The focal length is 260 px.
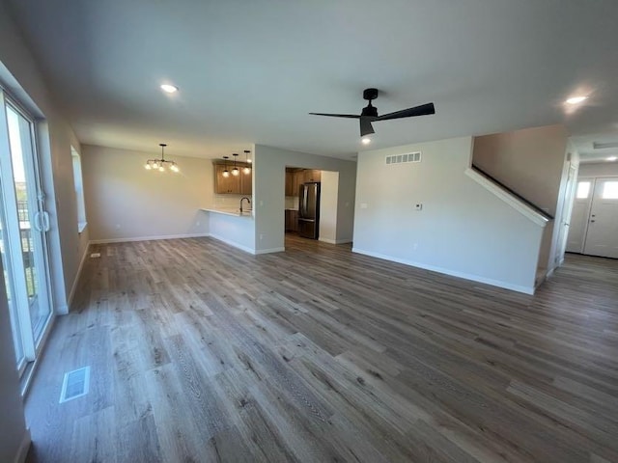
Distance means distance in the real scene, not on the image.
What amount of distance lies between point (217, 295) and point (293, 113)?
2677 millimetres

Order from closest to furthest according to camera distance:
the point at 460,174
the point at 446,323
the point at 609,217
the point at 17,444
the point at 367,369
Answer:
the point at 17,444
the point at 367,369
the point at 446,323
the point at 460,174
the point at 609,217

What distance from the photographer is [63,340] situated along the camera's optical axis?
7.88 ft

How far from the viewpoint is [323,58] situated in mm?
2080

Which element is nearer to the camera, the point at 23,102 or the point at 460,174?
the point at 23,102

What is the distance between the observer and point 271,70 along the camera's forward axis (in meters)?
2.31

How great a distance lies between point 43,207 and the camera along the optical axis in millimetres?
2693

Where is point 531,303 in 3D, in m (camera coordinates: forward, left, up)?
(3.61, -3.12, -1.01)

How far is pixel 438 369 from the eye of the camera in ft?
7.03

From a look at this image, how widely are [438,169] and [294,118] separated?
2.92m

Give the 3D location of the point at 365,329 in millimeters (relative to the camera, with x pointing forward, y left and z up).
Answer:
(2752, -604, -1048)

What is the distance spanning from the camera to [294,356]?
226cm

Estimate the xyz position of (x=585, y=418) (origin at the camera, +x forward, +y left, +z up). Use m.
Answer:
(1.70, -1.83, -1.24)

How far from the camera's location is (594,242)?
6.91 metres

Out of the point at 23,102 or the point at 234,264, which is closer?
the point at 23,102

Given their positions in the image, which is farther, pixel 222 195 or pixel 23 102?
pixel 222 195

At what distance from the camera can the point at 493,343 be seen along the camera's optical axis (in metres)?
2.55

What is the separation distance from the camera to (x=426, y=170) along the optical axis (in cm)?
500

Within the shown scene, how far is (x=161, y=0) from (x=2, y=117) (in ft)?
5.13

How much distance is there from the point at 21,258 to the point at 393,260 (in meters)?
5.55

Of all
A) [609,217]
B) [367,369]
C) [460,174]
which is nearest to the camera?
[367,369]

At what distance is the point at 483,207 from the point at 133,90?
5.20 meters

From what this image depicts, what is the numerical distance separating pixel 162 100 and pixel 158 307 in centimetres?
251
